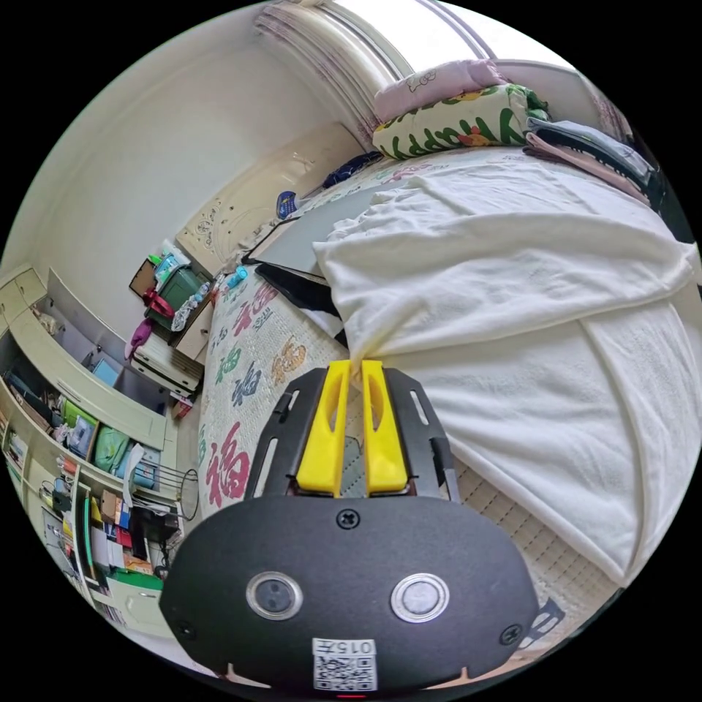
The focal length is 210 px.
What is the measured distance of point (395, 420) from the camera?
3.28 inches

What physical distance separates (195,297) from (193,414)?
130.7 centimetres

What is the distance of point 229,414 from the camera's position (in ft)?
1.195

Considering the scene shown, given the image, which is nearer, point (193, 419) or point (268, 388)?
point (268, 388)

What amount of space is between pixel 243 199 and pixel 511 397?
8.557ft

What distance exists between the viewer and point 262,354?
40.4 centimetres

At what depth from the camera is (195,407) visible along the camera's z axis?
1904mm

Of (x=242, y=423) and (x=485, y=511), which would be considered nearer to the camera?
(x=485, y=511)

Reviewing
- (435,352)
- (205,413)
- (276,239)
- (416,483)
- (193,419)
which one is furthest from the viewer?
(193,419)

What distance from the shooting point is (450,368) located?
0.173m

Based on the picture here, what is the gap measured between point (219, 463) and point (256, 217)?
2.370 metres

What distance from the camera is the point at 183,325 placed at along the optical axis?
56.75 inches

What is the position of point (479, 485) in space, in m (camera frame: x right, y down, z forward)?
(0.099, 0.101, 0.124)

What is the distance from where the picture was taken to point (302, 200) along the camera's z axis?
174.2cm

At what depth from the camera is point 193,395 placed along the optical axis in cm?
196.1

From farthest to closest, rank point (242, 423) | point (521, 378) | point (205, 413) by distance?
point (205, 413) > point (242, 423) > point (521, 378)

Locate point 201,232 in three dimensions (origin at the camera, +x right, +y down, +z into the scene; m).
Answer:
(-1.600, -1.306, 1.560)

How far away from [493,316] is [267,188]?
2.584 metres

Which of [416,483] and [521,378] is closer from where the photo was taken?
[416,483]

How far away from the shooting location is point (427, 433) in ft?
0.248

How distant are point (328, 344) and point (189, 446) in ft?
7.610

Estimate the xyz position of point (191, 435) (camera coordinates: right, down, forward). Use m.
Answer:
(-1.725, 0.830, 1.680)

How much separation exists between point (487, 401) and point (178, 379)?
8.514 ft
